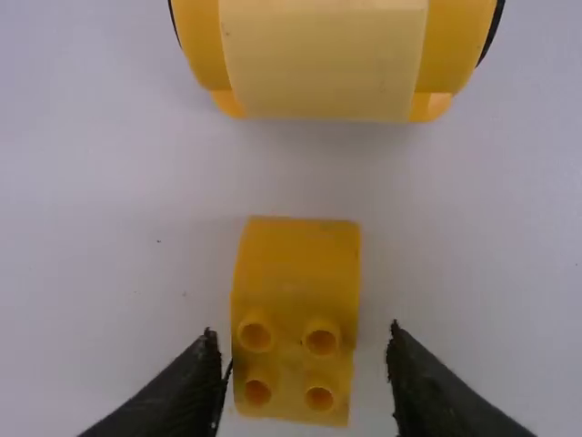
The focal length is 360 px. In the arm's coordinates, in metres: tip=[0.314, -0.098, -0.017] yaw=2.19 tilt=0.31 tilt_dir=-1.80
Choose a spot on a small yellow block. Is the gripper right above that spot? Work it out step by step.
Small yellow block: at (296, 314)
Where the gripper would land: (300, 350)
Offset right in the picture ≈ 0.002 m
Offset up in the picture ≈ 0.016 m
Picture right, in the arm's axes = (cos(yaw), sin(yaw)) = (cos(2.19), sin(2.19)) = (-0.580, 0.814)
Picture up, in the arm's axes = (-sin(yaw), cos(yaw)) = (-0.814, -0.580)
Move = offset right × picture right + offset up × picture up = 0.002 × (-0.580, 0.814) + 0.016 × (-0.814, -0.580) = (-0.014, -0.008) m
Goal = tip + move = (0.314, -0.098) + (-0.014, -0.008) = (0.300, -0.106) m
Distance to move = √((-0.014)² + (-0.008)²) = 0.016 m
Lined up (within 0.02 m)? 0.016 < 0.02, so yes
